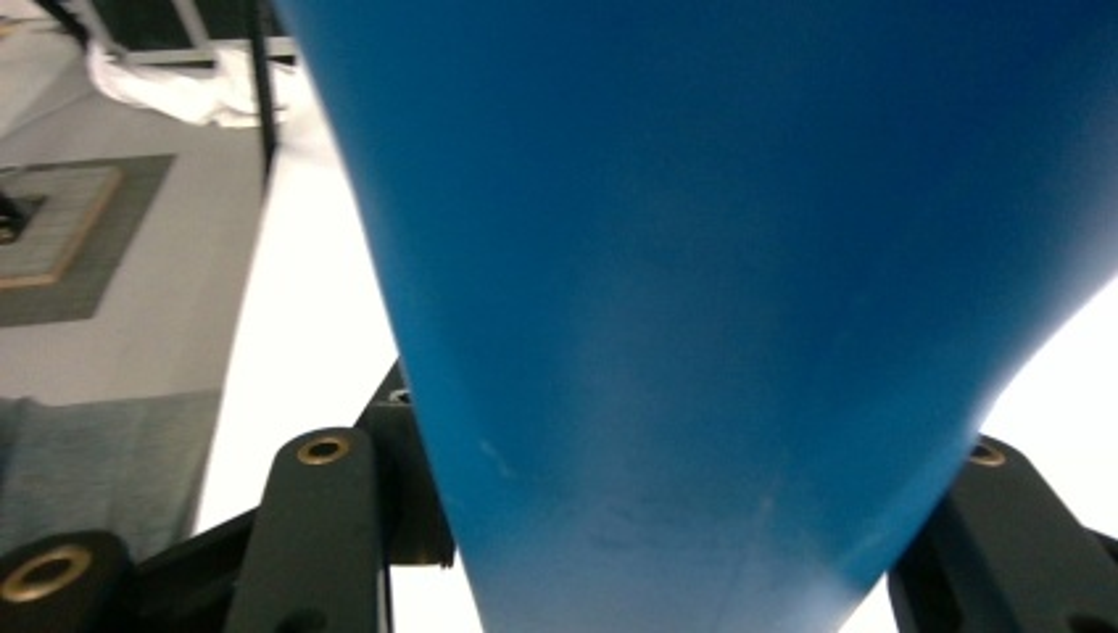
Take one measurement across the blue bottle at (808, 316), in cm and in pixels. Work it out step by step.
True size ≈ 5.5 cm
Edge pixels: (391, 316), (1069, 316)
Size in pixels = 1069 - 391 = 678 px
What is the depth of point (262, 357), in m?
0.26
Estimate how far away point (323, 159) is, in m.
0.37
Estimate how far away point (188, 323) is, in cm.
111.9
